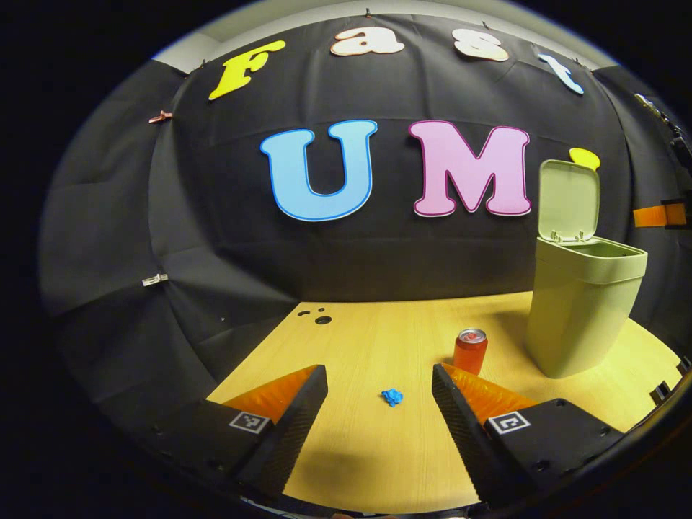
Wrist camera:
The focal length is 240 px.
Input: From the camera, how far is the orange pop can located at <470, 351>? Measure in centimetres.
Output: about 32.7cm
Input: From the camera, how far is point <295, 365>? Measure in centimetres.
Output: about 47.2cm
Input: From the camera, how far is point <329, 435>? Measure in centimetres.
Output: about 26.6cm
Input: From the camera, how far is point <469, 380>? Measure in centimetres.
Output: about 10.4cm
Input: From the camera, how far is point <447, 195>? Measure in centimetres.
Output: about 55.7cm
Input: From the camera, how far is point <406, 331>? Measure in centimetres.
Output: about 57.6cm
